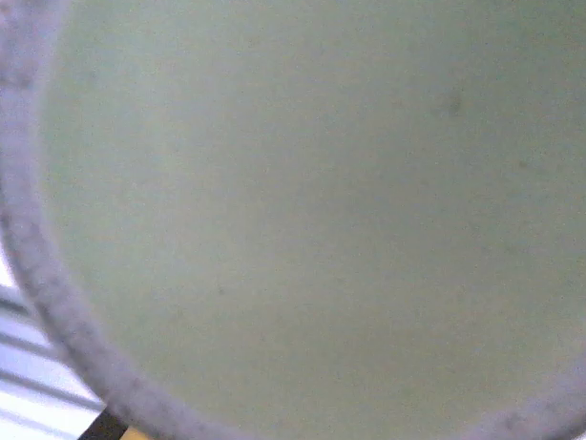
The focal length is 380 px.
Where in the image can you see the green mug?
[307, 209]

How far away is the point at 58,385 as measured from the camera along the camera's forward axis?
25.0 cm

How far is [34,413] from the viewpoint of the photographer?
0.856ft

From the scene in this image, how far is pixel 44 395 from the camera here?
25.7 centimetres

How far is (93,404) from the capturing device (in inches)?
9.84
